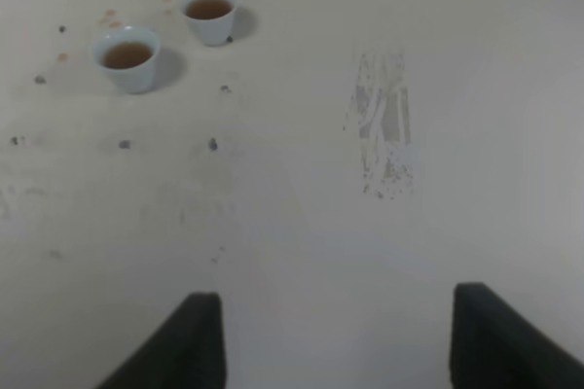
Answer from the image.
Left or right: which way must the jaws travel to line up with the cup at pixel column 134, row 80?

left

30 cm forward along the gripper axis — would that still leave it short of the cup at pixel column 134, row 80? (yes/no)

yes

